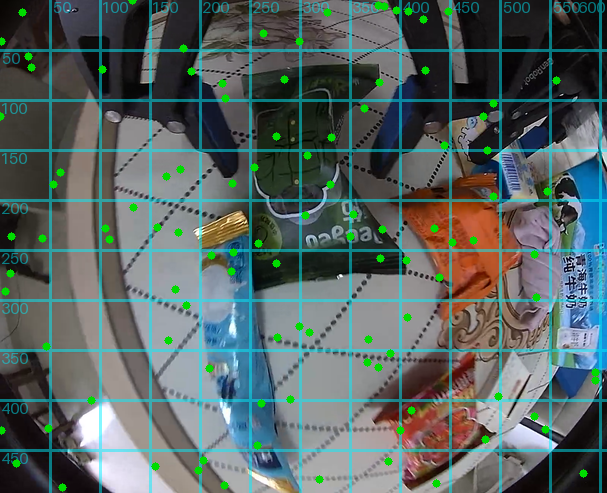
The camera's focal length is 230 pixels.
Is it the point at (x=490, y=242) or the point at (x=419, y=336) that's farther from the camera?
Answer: the point at (x=419, y=336)
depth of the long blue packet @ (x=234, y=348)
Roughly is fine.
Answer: 4 in
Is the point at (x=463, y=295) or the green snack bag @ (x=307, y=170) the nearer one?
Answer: the green snack bag @ (x=307, y=170)
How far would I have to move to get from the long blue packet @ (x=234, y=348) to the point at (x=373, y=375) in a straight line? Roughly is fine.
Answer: 3 in
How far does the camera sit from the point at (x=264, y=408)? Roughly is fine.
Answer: 4 in
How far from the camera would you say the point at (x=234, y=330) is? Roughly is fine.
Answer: 4 in
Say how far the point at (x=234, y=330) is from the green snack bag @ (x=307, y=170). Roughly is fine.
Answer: 3 in
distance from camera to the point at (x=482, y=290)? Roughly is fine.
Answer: 4 in
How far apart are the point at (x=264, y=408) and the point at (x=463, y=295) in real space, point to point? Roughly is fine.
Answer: 5 in
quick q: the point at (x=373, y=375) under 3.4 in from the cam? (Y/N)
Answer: N
